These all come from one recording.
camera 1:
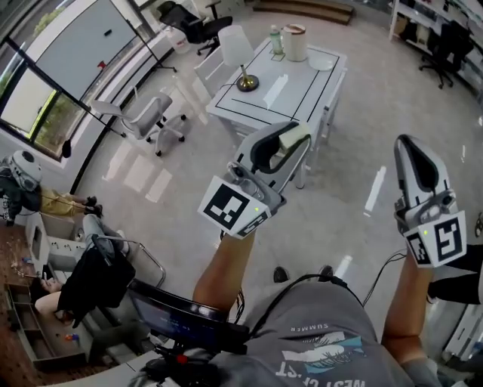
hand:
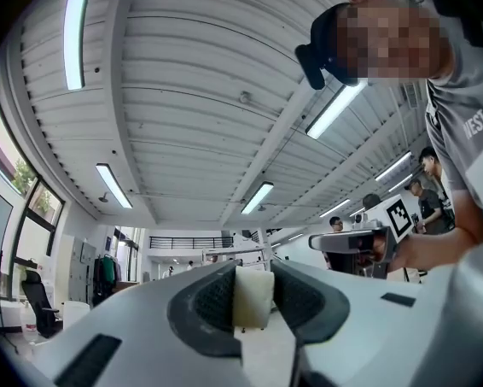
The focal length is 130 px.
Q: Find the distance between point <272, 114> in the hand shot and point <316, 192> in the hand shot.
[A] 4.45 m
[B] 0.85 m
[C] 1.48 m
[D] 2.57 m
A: [D] 2.57 m
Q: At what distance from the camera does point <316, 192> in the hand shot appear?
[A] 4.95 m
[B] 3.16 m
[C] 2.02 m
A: [B] 3.16 m
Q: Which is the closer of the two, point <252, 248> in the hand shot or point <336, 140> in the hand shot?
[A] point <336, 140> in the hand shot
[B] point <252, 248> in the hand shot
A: [A] point <336, 140> in the hand shot
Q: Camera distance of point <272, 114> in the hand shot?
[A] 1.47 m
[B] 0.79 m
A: [A] 1.47 m
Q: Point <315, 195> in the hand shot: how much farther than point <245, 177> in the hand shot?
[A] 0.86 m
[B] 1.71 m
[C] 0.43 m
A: [A] 0.86 m
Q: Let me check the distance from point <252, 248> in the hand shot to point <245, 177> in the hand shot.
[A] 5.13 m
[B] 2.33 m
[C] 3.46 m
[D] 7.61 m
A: [B] 2.33 m
